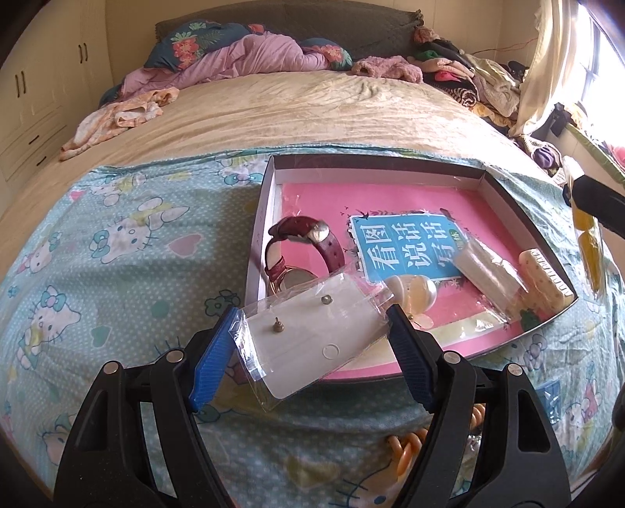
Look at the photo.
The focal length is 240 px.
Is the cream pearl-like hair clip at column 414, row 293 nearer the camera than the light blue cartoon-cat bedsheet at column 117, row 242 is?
yep
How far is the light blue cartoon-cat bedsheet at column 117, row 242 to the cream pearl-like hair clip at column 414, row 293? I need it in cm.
27.9 cm
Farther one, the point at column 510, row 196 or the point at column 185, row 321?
the point at column 510, row 196
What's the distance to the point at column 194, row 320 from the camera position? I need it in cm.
15.7 cm
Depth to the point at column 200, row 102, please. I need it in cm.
62.5 cm
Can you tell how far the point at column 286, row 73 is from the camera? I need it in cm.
97.8 cm
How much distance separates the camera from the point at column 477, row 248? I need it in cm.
18.7 cm
